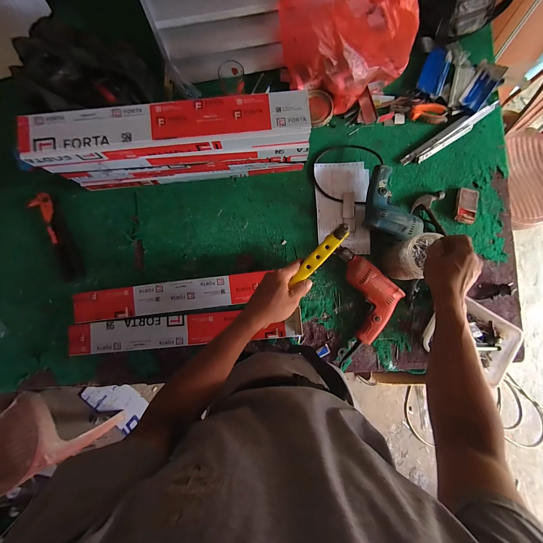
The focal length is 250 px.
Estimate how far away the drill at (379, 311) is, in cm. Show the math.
Opposite edges: (338, 248), (341, 368)
Physical span parallel to the image plane ≈ 30.8 cm
Span in the image = sqrt((341 - 338)^2 + (368 - 248)^2) = 120 px
Depth = focal length * physical span / span in the image = 250 * 30.8 / 120 = 64.2 cm
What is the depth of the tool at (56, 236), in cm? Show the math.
Opposite edges: (37, 193), (80, 279)
Physical span parallel to the image plane ≈ 25.1 cm
Span in the image = sqrt((80 - 37)^2 + (279 - 193)^2) = 96 px
Depth = focal length * physical span / span in the image = 250 * 25.1 / 96 = 65.4 cm
